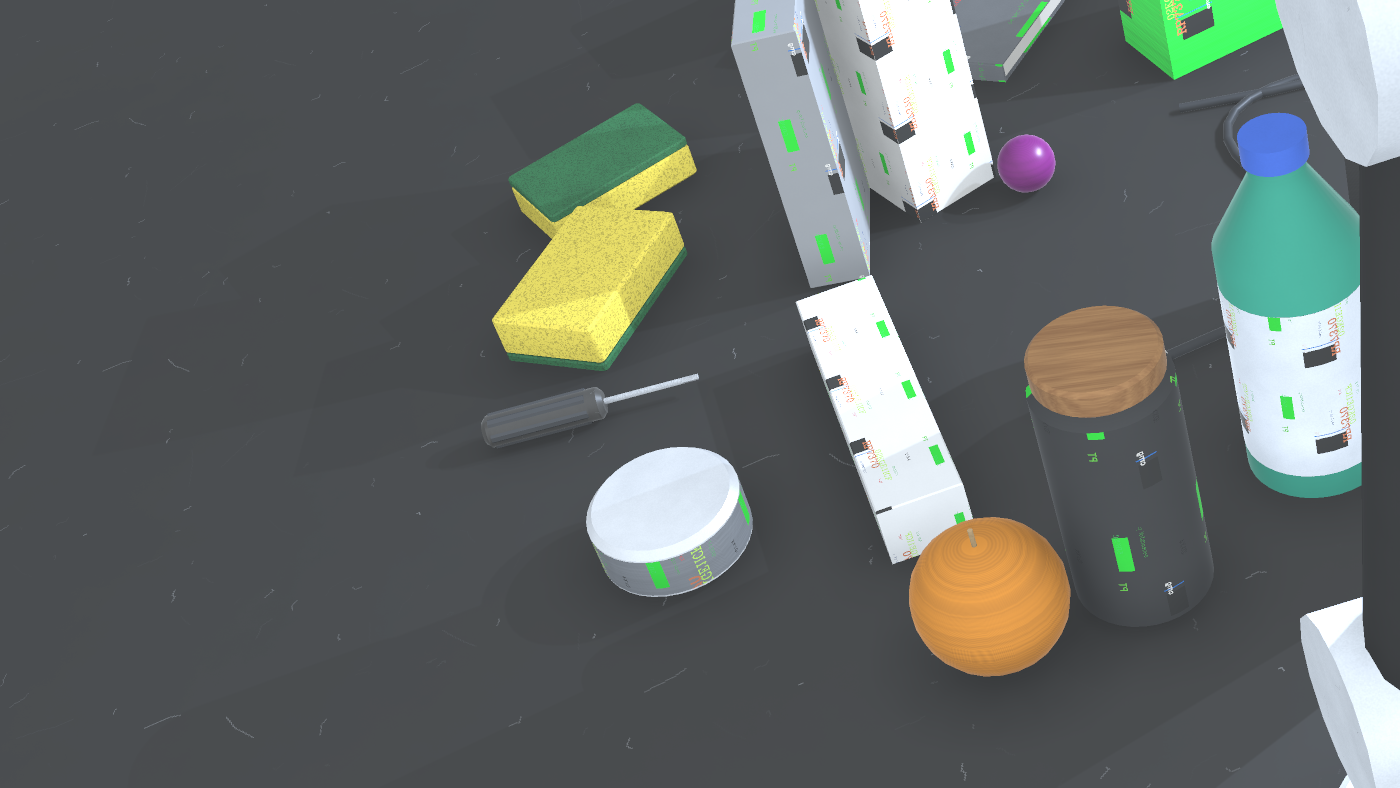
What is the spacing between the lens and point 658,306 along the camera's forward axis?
1318 mm

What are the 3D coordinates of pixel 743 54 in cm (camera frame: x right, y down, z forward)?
(2.4, -18.8, 118.0)

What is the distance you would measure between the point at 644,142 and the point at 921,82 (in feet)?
0.747

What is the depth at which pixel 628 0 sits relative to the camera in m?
1.618

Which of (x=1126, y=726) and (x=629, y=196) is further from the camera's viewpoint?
(x=629, y=196)

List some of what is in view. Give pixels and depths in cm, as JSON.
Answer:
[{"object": "box", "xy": [884, 417], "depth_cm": 112.2}, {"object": "can", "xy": [669, 521], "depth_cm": 111.5}]

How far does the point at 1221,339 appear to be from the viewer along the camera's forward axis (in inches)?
45.23

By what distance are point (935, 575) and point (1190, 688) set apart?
0.127 metres

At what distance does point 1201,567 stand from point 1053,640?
78 millimetres

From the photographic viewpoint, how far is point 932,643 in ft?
3.271

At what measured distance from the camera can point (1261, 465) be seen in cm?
105.3

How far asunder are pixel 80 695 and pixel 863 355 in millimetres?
479

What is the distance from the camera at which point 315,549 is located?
1238 mm

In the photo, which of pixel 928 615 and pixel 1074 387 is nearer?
pixel 1074 387

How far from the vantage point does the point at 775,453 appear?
1184mm

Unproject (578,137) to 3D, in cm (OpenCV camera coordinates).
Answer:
(-8.2, -17.2, 143.6)

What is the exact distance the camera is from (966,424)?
3.796ft

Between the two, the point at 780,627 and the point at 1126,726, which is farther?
the point at 780,627
